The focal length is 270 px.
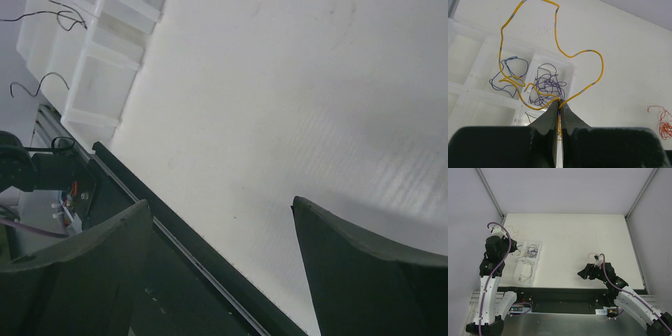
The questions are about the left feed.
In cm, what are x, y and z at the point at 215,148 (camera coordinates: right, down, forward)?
(-0.9, -2.4, 27.9)

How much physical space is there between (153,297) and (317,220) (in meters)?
0.27

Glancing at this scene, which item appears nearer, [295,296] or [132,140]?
[295,296]

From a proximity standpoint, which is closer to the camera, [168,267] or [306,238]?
[306,238]

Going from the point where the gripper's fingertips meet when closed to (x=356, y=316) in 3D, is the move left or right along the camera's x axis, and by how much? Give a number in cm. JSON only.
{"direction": "right", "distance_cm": 4.1}

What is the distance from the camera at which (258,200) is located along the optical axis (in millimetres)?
241

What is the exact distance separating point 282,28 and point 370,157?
0.452ft

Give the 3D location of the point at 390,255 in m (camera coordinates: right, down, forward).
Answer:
(0.044, 0.022, 0.071)

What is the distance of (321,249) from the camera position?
0.11 meters

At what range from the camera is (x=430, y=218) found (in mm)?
161

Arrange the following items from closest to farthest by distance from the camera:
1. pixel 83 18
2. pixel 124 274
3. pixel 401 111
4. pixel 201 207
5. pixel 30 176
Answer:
pixel 124 274 → pixel 401 111 → pixel 201 207 → pixel 83 18 → pixel 30 176

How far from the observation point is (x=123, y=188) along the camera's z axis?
1.280ft

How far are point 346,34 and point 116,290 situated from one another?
22.2 centimetres

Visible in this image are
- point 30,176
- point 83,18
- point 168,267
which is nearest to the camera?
point 168,267

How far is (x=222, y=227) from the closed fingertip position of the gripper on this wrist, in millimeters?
122

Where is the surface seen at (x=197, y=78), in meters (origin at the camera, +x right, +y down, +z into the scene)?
(-0.030, -0.105, 0.306)

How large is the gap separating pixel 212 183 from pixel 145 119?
0.504ft

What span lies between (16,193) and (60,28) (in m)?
0.53

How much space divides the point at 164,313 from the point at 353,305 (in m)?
0.27

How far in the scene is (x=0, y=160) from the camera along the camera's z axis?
14.93 inches

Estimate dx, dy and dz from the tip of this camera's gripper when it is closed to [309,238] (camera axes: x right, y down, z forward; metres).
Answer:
(0.040, 0.013, -0.026)

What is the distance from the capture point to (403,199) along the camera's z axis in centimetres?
17.1

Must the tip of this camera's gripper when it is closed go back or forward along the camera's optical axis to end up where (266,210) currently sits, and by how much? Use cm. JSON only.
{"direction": "forward", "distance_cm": 8.5}

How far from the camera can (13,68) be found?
61.5cm

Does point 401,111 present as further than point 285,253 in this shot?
No

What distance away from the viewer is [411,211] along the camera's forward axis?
0.550ft

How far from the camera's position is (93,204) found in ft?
1.43
